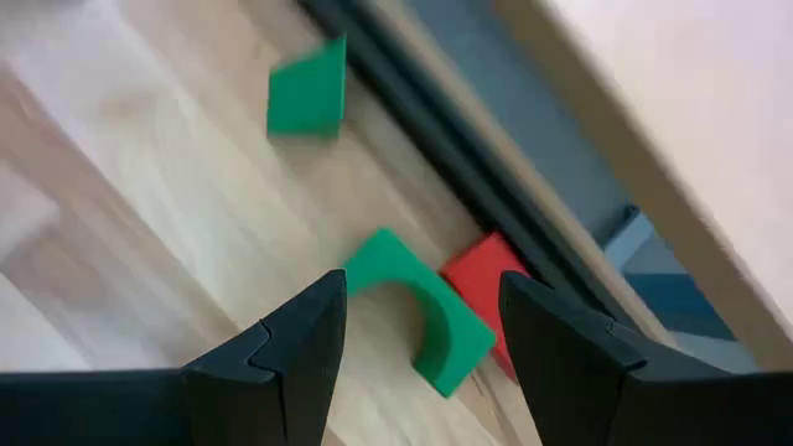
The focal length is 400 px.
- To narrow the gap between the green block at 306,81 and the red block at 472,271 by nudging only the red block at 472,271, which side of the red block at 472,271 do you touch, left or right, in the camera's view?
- right
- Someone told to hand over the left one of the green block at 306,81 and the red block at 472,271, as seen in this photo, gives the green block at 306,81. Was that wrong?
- no
